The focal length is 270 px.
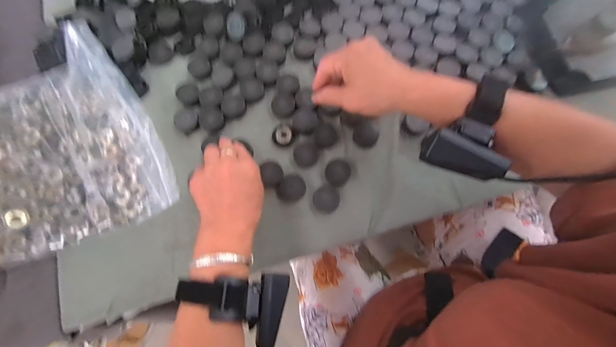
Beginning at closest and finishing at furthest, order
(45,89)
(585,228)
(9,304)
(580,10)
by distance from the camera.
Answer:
(585,228) < (9,304) < (45,89) < (580,10)

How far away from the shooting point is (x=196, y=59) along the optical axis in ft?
1.27

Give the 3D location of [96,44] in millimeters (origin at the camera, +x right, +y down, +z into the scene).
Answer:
(-262, -159, 328)

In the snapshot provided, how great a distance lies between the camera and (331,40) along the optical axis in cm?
39.6

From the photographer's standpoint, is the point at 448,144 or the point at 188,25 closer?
the point at 448,144

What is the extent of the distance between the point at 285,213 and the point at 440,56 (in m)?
0.32

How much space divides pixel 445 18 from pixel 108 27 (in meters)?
0.51

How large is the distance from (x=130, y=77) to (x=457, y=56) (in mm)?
477

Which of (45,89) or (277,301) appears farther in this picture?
(45,89)

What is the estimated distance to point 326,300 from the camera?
1.277ft

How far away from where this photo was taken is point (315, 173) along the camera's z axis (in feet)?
1.16

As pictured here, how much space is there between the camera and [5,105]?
1.152 feet

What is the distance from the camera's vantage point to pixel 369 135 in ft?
1.18

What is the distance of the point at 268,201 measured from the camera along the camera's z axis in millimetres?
340

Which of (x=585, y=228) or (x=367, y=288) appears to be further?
(x=367, y=288)

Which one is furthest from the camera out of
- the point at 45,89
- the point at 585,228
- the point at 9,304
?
the point at 45,89

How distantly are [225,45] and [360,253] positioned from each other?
390mm

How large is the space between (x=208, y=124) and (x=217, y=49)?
0.404ft

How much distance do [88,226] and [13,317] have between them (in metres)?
0.13

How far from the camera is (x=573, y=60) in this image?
0.36 meters

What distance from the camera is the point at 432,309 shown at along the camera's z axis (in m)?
0.32

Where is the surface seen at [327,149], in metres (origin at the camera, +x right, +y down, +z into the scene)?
(0.026, -0.033, 0.357)

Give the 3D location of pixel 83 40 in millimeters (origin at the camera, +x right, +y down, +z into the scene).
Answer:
(-274, -162, 324)
